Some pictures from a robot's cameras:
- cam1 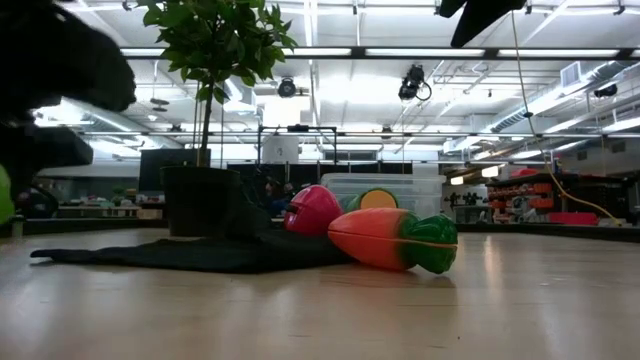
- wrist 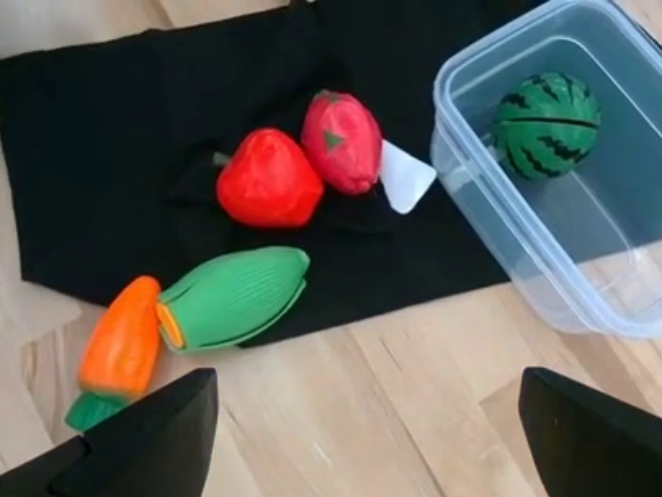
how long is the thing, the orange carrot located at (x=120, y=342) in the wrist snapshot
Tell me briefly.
I'd say 0.067 m.
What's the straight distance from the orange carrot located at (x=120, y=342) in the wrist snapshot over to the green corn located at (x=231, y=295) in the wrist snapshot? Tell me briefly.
I get 0.066 m.
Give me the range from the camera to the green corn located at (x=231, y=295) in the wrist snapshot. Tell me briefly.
The depth is 0.281 m.
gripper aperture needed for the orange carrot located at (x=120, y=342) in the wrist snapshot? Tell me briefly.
Best guess: 0.037 m.
